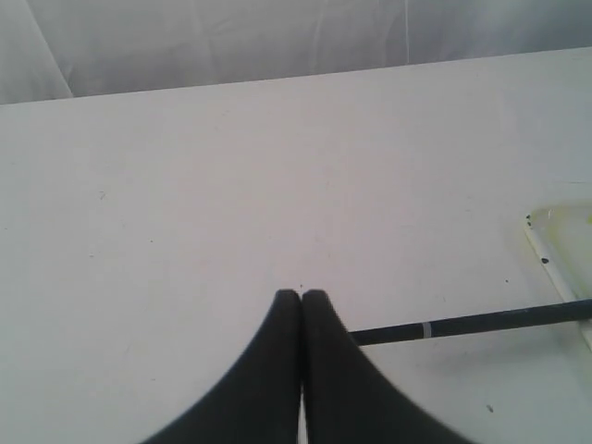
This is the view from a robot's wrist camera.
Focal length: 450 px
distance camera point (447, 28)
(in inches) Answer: Roughly 28.2 in
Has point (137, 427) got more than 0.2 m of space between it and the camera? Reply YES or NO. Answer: YES
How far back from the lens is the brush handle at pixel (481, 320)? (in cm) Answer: Roughly 27.6 cm
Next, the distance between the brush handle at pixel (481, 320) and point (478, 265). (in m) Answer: Roughly 0.073 m
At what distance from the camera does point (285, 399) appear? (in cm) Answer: Roughly 7.0 cm
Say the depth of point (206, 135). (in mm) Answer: Roughly 568 mm
